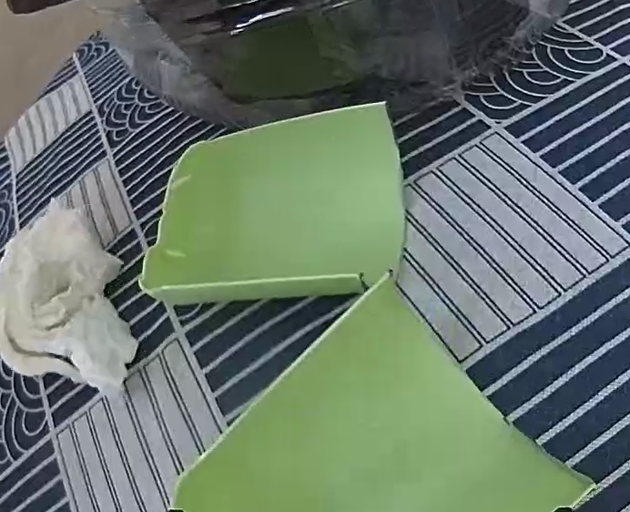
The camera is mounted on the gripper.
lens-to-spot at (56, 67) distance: 65.1 centimeters
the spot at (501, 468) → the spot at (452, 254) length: 7.5 centimeters
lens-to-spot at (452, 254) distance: 18.6 centimeters
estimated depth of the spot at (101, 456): 19.4 centimeters
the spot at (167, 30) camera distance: 19.2 centimeters
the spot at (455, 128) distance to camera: 22.0 centimeters
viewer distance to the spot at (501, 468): 13.8 centimeters
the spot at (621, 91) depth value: 20.2 centimeters
